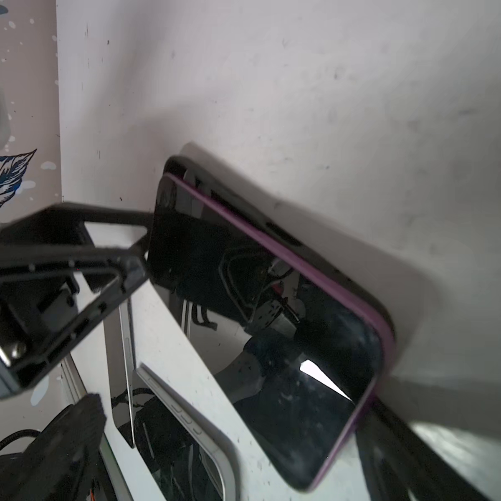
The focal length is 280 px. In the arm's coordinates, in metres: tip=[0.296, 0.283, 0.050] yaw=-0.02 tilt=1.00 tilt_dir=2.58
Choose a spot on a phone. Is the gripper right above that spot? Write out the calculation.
Phone: at (290, 335)
Where the gripper would land: (280, 382)
Error right in the picture ≈ 0.006 m
Error up in the picture ≈ 0.019 m
Picture right, in the arm's axes = (cos(yaw), sin(yaw)) = (cos(-0.02), sin(-0.02)) = (1.000, -0.020)
Picture up, in the arm's axes = (-sin(yaw), cos(yaw)) = (0.020, 1.000)
Move = error right × picture right + error up × picture up = 0.006 × (1.000, -0.020) + 0.019 × (0.020, 1.000) = (0.006, 0.019) m
New position = tip + move = (0.296, 0.283) + (0.006, 0.019) = (0.302, 0.302) m
Distance to move = √(0.006² + 0.019²) = 0.01992 m
Lined up (within 0.02 m)? 0.01992 < 0.02, so yes
